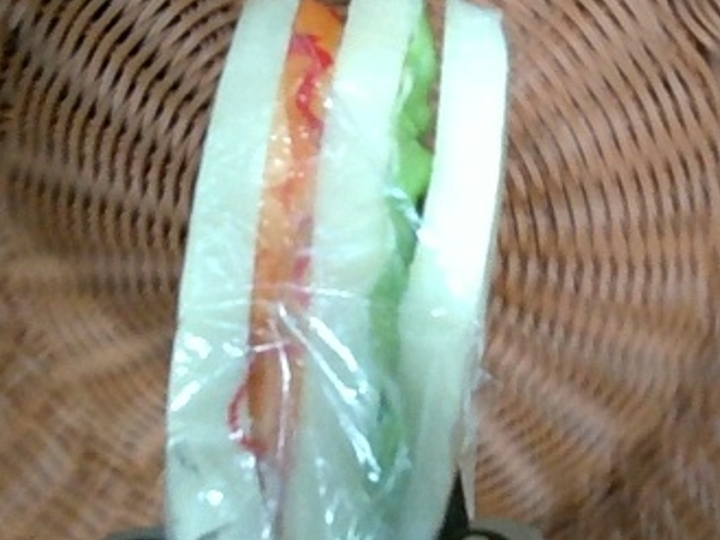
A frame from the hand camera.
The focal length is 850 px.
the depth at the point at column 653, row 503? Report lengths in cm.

Depth: 24.7 centimetres.

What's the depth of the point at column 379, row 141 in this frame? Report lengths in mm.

Looks like 135 millimetres.

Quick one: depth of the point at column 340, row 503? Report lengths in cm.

Depth: 12.5 centimetres.

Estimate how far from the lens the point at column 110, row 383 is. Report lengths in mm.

The camera is 277 millimetres from the point at column 110, row 383.

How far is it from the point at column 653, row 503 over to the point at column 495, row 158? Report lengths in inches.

6.0 inches or so.

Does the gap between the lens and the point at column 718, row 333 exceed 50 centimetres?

no

